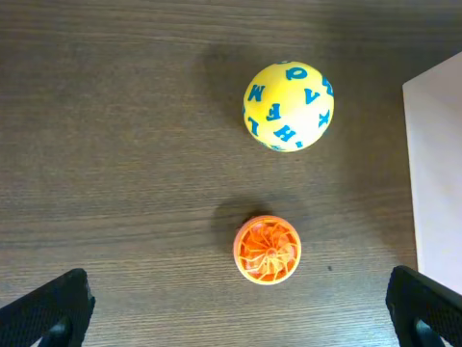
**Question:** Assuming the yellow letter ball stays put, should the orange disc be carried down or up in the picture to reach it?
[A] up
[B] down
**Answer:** [A] up

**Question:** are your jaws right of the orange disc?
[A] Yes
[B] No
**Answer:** [B] No

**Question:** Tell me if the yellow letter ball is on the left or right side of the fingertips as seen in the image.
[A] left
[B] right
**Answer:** [B] right

